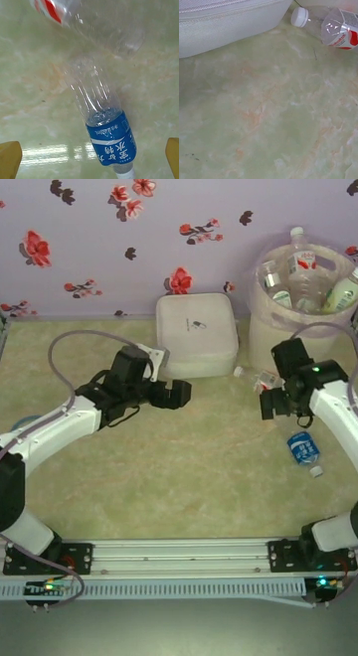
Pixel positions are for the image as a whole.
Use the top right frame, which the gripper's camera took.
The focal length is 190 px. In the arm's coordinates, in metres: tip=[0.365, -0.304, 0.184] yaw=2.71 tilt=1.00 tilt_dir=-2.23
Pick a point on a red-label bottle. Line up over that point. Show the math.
Red-label bottle: at (344, 32)
Spot straight below the gripper: (225, 152)
Offset right in the picture ≈ 0.166 m
Offset up in the picture ≈ 0.188 m
Picture right, in the arm's axes = (cos(yaw), sin(yaw)) = (cos(2.71), sin(2.71)) = (-0.908, 0.418)
Picture up, in the arm's axes = (-sin(yaw), cos(yaw)) = (-0.418, -0.908)
Move = offset right × picture right + offset up × picture up = 0.166 × (-0.908, 0.418) + 0.188 × (-0.418, -0.908) = (-0.229, -0.101) m
Target = tip + move = (0.365, -0.304) + (-0.229, -0.101) = (0.136, -0.405) m
Distance to move = √((-0.229)² + (-0.101)²) = 0.250 m
Lined up already (within 0.02 m)? 0.250 ≥ 0.02, so no
